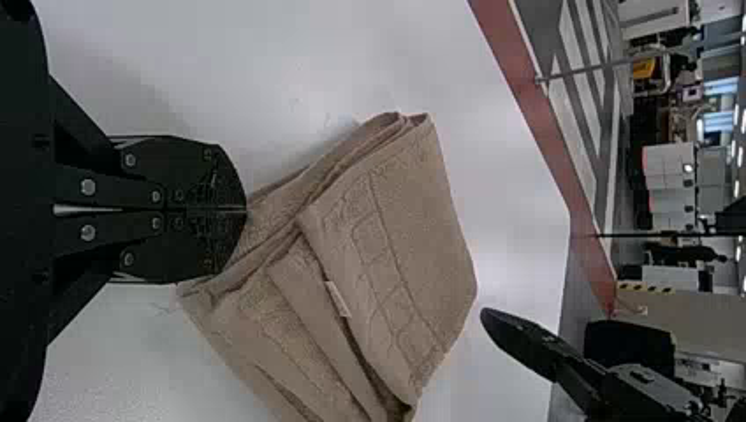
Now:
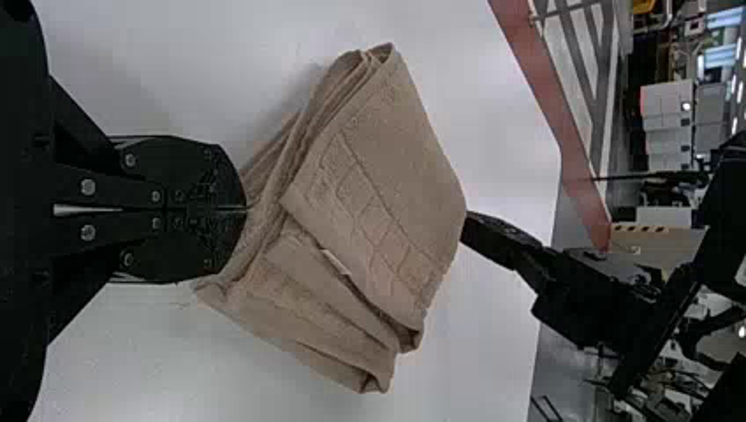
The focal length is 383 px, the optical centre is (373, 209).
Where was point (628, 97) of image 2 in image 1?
[631, 156]
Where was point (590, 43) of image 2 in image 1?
[592, 104]
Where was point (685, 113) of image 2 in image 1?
[687, 174]
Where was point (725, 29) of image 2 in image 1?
[722, 96]
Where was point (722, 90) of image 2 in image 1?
[722, 154]
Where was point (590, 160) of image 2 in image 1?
[594, 216]
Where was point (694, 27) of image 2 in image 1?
[691, 93]
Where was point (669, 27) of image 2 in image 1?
[668, 92]
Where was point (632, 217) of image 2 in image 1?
[638, 275]
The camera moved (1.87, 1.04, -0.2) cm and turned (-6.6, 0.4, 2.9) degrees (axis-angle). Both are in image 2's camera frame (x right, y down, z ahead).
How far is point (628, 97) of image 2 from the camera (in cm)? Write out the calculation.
Same point in image 1: (631, 156)
Lens distortion: small
With the camera's turn undone = (631, 156) rotated by (6.6, -0.4, -2.9) degrees = (629, 97)
Parallax in x = 629 - 628 = 1 px, too small to triangulate
Depth ~ 672.4 cm
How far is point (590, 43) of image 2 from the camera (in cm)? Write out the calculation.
Same point in image 1: (592, 104)
Lens distortion: small
With the camera's turn undone = (592, 104) rotated by (6.6, -0.4, -2.9) degrees = (590, 44)
Parallax in y = 44 - 43 = 1 px, too small to triangulate
Depth ~ 470.4 cm
